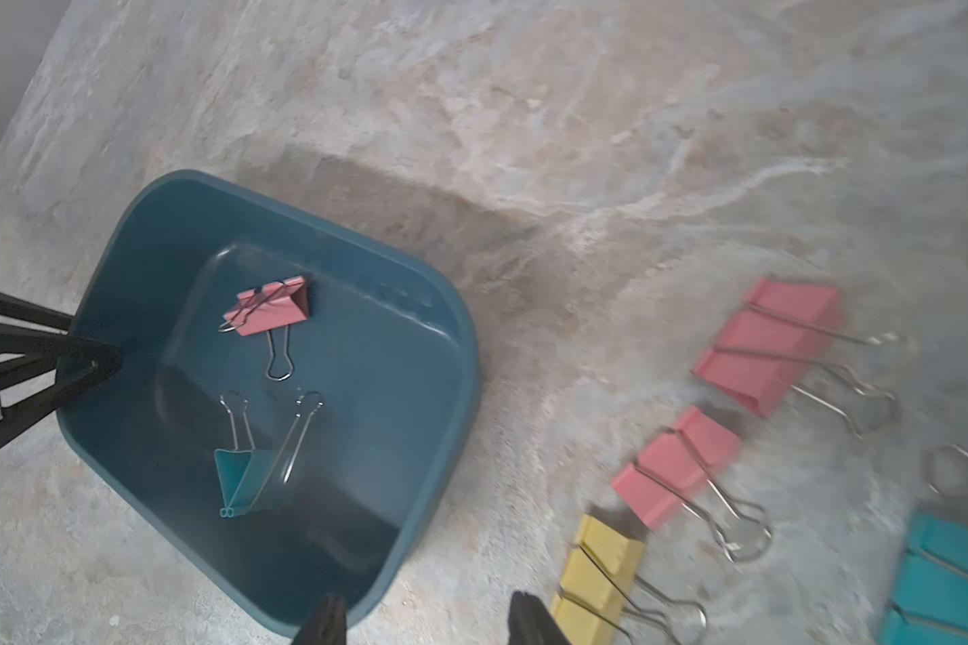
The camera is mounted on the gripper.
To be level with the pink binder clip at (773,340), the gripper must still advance 4 inches.
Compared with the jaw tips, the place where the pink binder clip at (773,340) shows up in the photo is higher.
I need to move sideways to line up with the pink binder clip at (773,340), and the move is 6 inches right.
